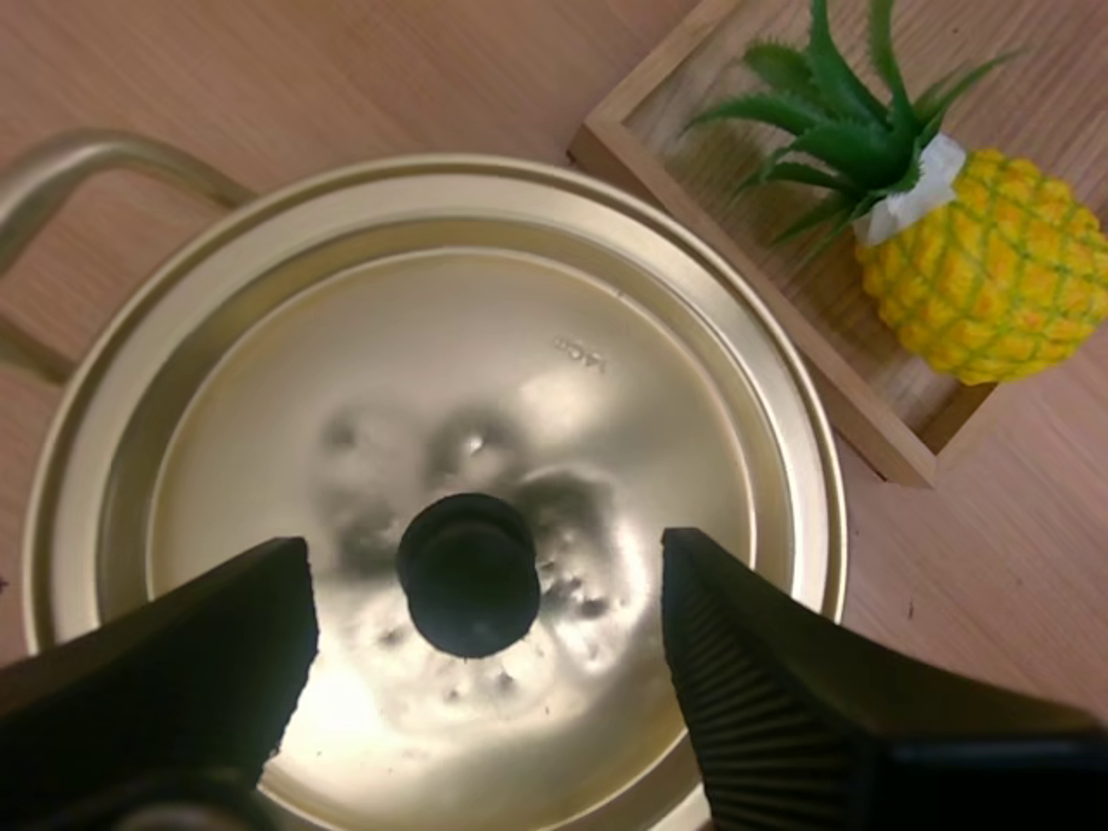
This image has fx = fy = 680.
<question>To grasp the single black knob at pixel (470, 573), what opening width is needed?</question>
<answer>2.4cm.</answer>
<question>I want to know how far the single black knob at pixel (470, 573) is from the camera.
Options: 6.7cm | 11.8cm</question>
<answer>11.8cm</answer>
